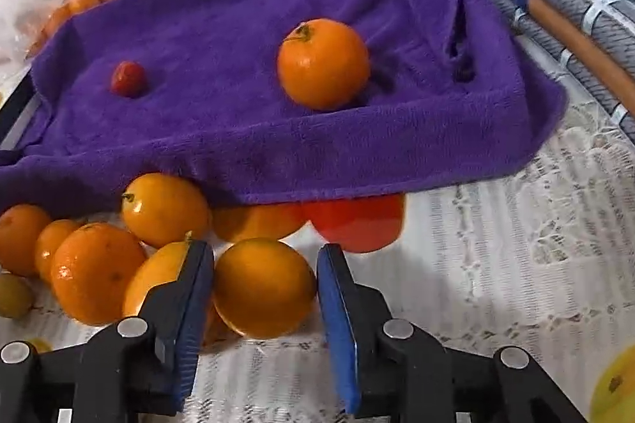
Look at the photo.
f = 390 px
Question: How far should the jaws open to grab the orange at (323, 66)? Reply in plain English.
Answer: Roughly 42 mm.

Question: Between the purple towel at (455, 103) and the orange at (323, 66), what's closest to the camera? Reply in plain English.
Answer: The purple towel, it seems.

